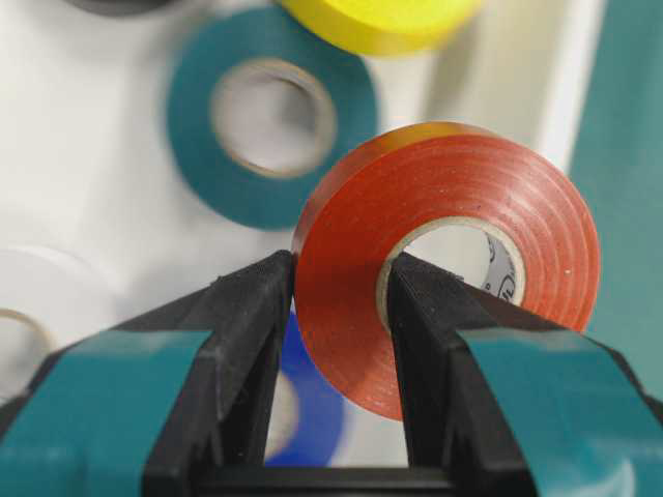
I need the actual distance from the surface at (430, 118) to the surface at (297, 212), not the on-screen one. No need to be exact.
approximately 6 centimetres
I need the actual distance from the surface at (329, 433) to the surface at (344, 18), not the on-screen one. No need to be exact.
approximately 14 centimetres
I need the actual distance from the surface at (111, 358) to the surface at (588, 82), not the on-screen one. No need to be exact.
approximately 22 centimetres
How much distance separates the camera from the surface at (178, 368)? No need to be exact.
approximately 8 centimetres
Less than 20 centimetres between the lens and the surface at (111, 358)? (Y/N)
Y
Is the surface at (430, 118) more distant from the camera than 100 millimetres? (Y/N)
Y
